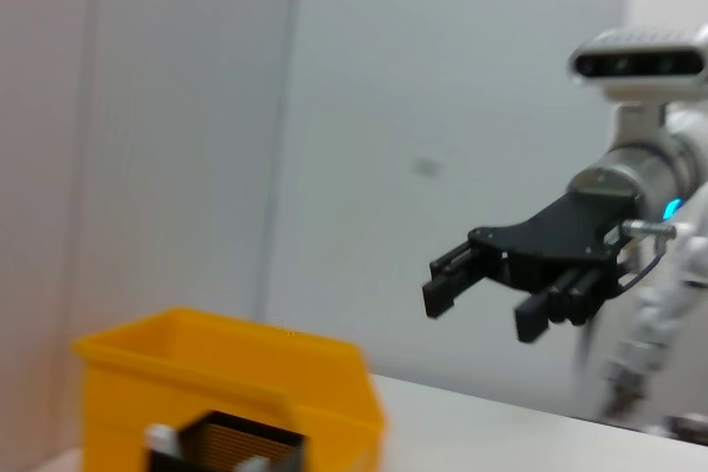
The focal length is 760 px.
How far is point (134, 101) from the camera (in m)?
0.679
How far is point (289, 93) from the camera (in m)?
0.998
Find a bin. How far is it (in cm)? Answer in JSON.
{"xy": [234, 380], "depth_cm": 52.4}
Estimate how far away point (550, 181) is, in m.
0.892
